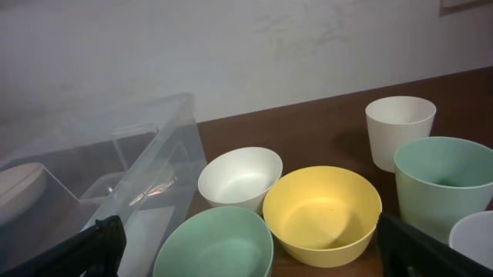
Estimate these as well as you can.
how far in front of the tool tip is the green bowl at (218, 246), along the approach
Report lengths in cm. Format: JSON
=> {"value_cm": 14.4}
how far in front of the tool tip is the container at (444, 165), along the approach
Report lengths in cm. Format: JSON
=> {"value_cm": 15.1}
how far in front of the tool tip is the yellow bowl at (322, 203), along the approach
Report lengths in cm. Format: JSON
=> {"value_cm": 18.2}
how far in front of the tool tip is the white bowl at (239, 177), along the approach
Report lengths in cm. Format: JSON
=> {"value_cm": 26.8}
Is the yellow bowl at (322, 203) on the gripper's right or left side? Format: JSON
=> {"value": "right"}
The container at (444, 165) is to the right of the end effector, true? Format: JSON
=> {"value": true}
